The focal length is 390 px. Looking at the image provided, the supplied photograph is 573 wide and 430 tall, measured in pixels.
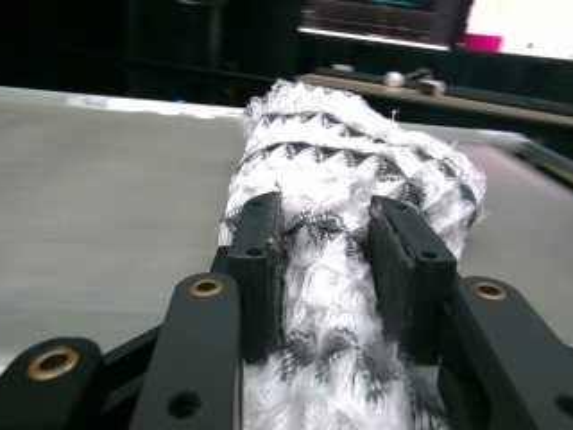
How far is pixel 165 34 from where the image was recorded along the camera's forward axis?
1528mm

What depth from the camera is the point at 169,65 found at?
1.311 m

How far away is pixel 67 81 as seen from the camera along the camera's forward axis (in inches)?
57.35

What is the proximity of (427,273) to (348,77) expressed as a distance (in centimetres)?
141.7

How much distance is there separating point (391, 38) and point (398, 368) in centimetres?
160.1

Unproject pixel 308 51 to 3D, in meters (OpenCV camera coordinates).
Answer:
(0.091, -0.661, 1.566)

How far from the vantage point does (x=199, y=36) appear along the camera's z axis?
1.892 meters

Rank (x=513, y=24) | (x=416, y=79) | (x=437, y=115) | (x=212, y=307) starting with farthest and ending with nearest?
(x=416, y=79) > (x=513, y=24) > (x=437, y=115) > (x=212, y=307)

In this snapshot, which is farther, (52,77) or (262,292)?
(52,77)

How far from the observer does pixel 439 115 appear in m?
1.120

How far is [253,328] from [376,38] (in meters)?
1.602

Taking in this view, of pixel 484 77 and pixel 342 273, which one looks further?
pixel 484 77

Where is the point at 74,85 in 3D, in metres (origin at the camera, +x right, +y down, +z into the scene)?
(-0.787, -0.482, 1.449)

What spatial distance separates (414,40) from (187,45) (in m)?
0.970

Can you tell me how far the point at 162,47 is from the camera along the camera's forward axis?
152.5cm

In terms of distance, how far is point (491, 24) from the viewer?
1323mm

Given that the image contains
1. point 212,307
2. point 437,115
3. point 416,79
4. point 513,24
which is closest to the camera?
point 212,307

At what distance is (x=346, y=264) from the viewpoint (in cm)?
9.5

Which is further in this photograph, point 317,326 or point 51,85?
point 51,85

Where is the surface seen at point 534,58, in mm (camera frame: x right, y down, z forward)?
(844, -533, 1299)

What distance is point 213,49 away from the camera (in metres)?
1.967

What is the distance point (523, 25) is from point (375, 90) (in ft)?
1.850

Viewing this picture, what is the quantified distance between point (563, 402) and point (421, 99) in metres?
1.214
